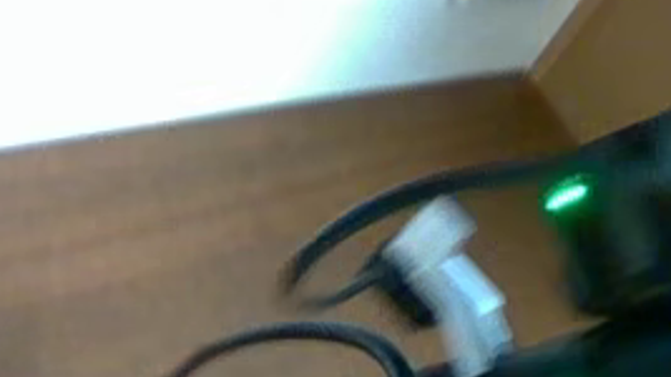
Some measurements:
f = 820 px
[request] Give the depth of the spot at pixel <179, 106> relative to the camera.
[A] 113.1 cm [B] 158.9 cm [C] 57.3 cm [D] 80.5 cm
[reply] [D]
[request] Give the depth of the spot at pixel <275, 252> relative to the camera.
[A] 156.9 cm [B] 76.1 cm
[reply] [B]
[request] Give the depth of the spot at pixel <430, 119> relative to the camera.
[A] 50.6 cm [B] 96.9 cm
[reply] [B]
